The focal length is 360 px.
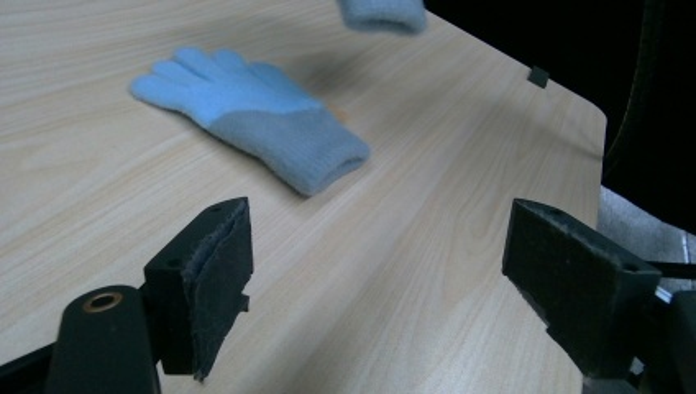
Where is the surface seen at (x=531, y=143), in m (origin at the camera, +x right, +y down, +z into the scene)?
(0.150, -0.044, 0.292)

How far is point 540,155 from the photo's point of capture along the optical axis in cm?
28.3

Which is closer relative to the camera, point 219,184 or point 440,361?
point 440,361

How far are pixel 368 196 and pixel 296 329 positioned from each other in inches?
3.34

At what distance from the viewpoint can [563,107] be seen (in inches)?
14.17

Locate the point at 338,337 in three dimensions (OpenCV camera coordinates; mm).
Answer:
(-4, 56, 143)

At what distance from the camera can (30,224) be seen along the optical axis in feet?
0.449

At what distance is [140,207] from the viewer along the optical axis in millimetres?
155

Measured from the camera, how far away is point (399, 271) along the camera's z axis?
0.172m

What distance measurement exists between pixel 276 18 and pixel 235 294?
28.5 centimetres

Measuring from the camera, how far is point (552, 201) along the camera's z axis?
9.72 inches

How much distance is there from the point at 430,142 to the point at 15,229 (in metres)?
0.224

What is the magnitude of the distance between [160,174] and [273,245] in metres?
0.065

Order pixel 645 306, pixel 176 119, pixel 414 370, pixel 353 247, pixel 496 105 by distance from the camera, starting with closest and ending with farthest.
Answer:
pixel 645 306
pixel 414 370
pixel 353 247
pixel 176 119
pixel 496 105

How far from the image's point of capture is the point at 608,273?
0.219 ft

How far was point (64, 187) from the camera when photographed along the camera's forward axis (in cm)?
15.0

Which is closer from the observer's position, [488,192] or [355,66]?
[488,192]
